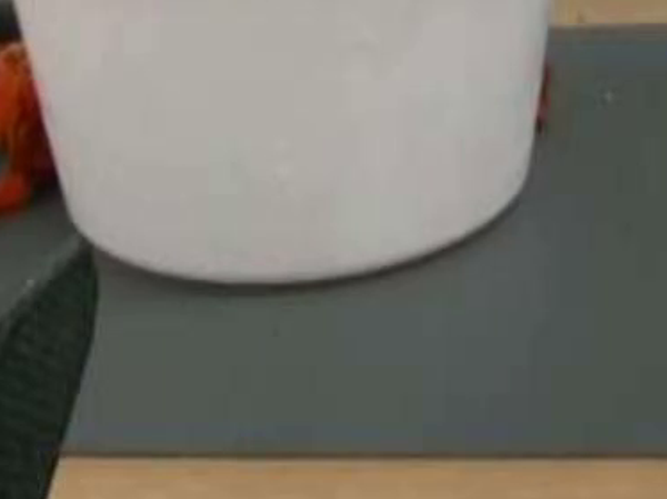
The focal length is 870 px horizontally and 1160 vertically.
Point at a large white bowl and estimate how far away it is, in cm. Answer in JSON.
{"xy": [288, 56], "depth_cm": 25.1}
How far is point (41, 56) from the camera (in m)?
0.286
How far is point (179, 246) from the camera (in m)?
0.281
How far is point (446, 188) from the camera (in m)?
0.288
